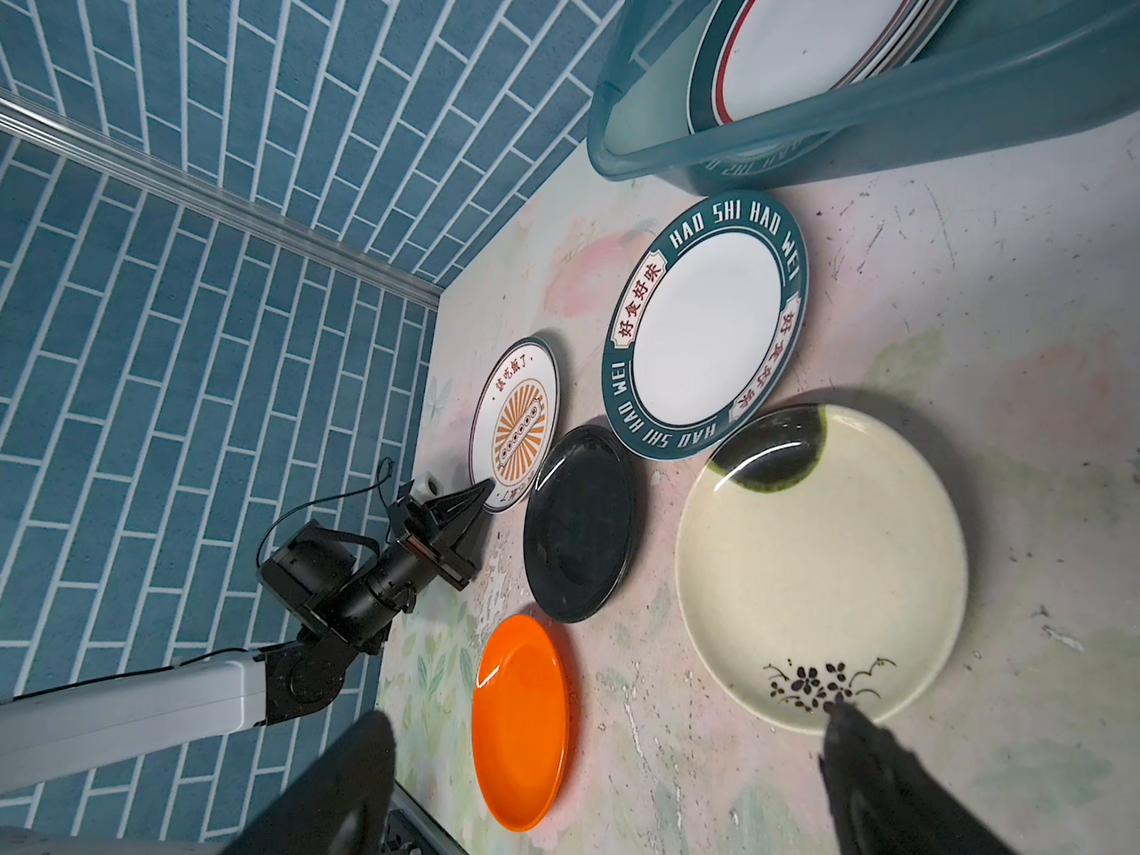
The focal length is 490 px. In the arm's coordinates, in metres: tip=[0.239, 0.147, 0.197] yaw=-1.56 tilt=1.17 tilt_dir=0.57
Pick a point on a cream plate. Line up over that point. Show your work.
Cream plate: at (821, 561)
Spot straight below the gripper: (944, 703)
Offset right in the image: about -0.038 m
Offset up in the image: about 0.061 m
Image right, in the arm's axes = (cos(yaw), sin(yaw)) = (cos(-1.56), sin(-1.56)) = (0.011, -1.000)
Image up, in the arm's axes = (-sin(yaw), cos(yaw)) = (1.000, 0.011)
Move = offset right * image right + offset up * image up = -0.038 * (0.011, -1.000) + 0.061 * (1.000, 0.011) = (0.061, 0.039) m
Goal = tip + move = (0.239, 0.147) + (0.061, 0.039) = (0.300, 0.186) m
Distance to move = sqrt(0.061^2 + 0.039^2) = 0.072 m
Lined up already (within 0.02 m)? 0.072 >= 0.02, so no
